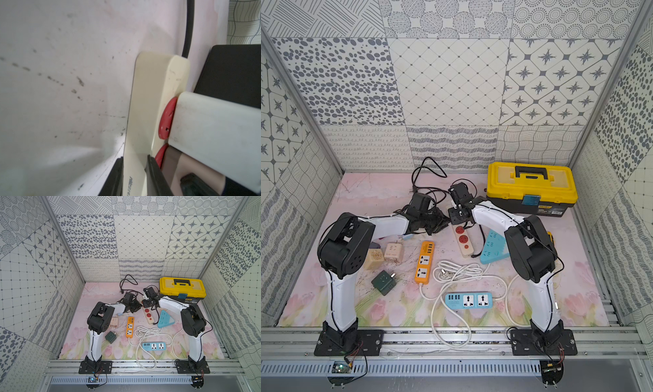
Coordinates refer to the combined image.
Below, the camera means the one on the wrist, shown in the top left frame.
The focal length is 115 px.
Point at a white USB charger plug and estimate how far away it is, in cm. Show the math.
Location: (222, 138)
Opposite edges: (208, 166), (241, 105)
Size in the image = √((241 − 208)² + (166 − 105)²) = 69 px
Actual size ≈ 4.4 cm
Distance = focal length × actual size / size in the image = 115 × 4.4 / 69 = 7.3 cm
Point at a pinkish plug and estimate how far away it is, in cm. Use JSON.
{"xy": [186, 166], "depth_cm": 9.0}
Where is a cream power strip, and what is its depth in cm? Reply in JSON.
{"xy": [148, 99], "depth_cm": 8.2}
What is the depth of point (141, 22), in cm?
7.8
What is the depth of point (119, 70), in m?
0.08
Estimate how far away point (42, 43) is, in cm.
4.4
